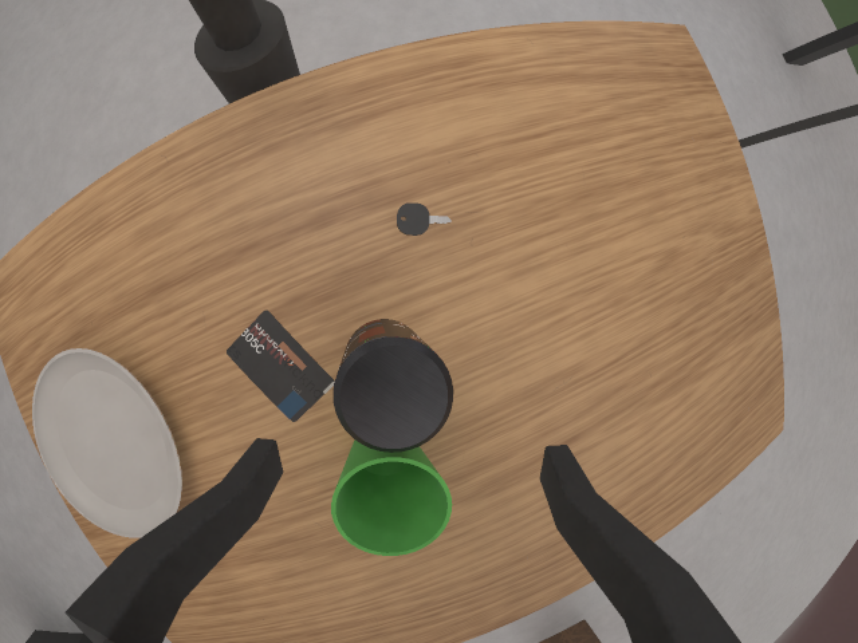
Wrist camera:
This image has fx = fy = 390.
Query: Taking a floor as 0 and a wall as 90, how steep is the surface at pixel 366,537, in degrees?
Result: 83°
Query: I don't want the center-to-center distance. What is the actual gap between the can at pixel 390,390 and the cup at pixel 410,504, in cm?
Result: 1 centimetre
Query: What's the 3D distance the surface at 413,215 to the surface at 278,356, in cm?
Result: 16 centimetres
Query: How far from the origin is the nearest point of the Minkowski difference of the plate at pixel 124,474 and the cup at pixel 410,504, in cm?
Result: 15 centimetres
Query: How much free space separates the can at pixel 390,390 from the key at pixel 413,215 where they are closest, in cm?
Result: 7 centimetres
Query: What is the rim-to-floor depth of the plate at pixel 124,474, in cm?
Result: 2 centimetres
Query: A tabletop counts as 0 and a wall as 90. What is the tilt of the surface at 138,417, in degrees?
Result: 0°
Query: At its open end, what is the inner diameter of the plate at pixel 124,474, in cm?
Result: 19 centimetres
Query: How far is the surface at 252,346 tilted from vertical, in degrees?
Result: 90°
